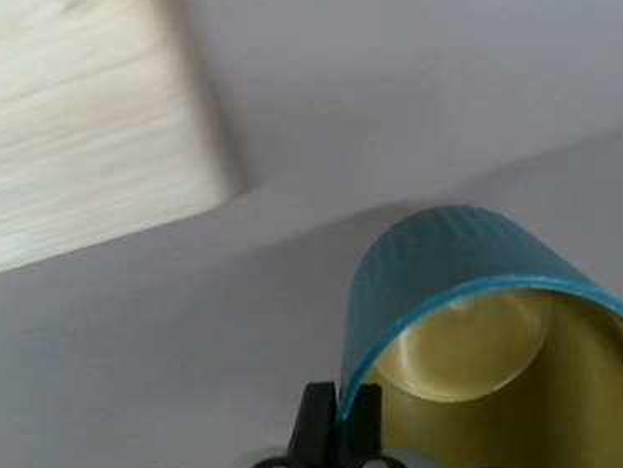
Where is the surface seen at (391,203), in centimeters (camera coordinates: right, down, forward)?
(3.3, -1.3, 26.4)

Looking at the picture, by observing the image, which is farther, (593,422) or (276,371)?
(276,371)

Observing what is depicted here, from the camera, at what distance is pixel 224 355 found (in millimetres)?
294

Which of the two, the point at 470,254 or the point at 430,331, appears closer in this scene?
the point at 470,254

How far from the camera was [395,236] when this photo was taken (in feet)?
0.764

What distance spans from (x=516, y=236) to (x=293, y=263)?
4.31 inches

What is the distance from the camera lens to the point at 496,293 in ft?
0.730

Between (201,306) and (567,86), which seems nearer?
(567,86)

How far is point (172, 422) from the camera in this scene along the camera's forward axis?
0.308 metres

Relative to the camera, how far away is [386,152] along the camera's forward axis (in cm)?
25.8

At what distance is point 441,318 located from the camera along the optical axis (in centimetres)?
22.7

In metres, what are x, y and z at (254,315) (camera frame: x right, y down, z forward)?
(-0.024, 0.034, 0.287)

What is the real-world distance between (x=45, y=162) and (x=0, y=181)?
20 mm

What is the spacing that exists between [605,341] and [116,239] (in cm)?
19.7

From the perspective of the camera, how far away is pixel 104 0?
0.237 meters

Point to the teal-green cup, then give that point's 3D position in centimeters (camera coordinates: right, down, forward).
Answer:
[515,366], at (7.2, 4.7, 22.6)

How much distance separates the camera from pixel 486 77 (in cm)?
24.4

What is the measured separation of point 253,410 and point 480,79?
17.6 cm
